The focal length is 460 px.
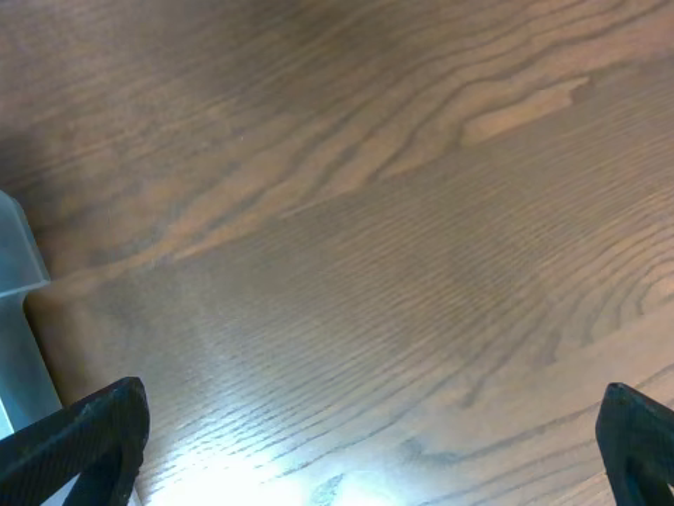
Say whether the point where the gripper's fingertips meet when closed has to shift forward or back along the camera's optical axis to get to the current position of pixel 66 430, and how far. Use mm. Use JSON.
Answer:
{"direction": "back", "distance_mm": 20}

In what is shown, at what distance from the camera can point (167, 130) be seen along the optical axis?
12.26 inches

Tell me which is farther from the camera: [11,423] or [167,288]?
[167,288]

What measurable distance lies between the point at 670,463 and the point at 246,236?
276mm

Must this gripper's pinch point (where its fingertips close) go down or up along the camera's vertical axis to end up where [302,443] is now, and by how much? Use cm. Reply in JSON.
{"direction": "down", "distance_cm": 9.7}

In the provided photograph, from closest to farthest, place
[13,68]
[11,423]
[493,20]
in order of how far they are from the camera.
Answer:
[11,423]
[13,68]
[493,20]

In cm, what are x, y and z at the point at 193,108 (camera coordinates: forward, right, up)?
(31.4, -9.6, 9.7)

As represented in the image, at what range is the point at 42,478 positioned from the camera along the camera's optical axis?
0.230 feet

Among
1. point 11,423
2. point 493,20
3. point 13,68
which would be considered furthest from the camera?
point 493,20

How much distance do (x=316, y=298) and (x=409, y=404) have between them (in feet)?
0.336

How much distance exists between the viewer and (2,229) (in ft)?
0.872

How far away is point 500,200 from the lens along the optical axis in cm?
33.9

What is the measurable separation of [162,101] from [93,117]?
4.4 centimetres

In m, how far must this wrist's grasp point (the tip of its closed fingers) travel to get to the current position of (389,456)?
0.258

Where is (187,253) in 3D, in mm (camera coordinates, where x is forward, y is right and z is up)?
(312, -99, 0)

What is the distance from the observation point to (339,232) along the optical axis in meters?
0.324

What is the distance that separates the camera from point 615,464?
0.085 m

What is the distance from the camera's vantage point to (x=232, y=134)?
31.7 cm

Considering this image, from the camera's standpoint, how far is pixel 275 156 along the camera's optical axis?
32.0 centimetres

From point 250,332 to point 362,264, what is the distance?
0.295 feet

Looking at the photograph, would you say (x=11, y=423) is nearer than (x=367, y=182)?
Yes

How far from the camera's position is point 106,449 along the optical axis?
8.5 cm

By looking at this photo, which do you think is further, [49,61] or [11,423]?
[49,61]

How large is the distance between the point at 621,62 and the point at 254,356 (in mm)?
369

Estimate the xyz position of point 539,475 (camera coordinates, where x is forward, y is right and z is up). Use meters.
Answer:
(0.339, 0.157, -0.172)

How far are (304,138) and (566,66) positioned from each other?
0.218 meters

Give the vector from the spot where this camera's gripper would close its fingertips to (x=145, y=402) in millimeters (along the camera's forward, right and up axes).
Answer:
(6, -48, 3)
